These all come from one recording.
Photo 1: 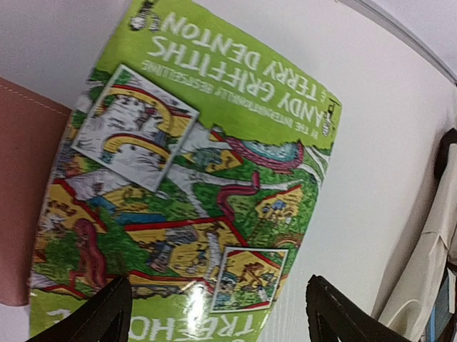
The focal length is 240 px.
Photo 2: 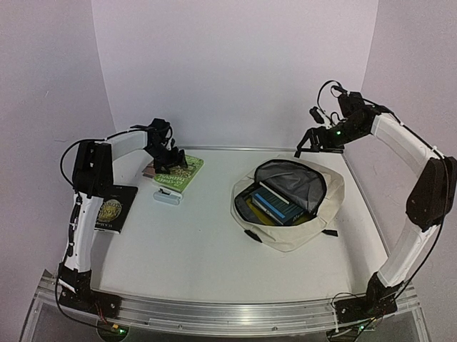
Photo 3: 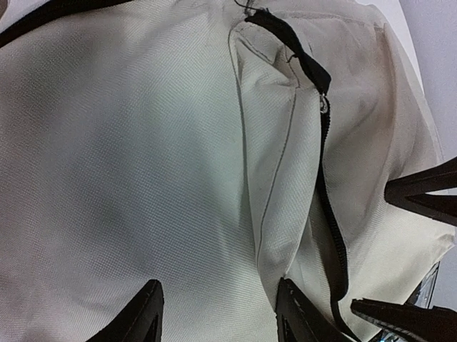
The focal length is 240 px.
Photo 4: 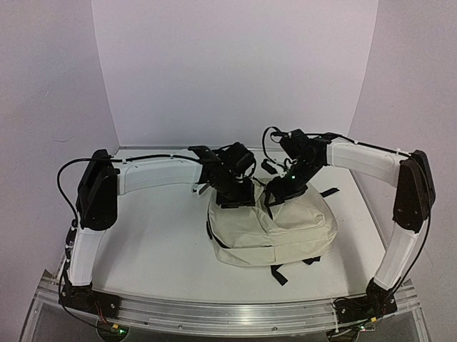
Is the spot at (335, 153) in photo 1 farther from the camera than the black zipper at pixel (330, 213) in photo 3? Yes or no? yes
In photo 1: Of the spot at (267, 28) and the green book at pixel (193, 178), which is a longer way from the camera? the spot at (267, 28)
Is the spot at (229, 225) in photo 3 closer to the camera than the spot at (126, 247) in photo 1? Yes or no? no
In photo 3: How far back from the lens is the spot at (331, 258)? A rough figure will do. about 0.12 meters
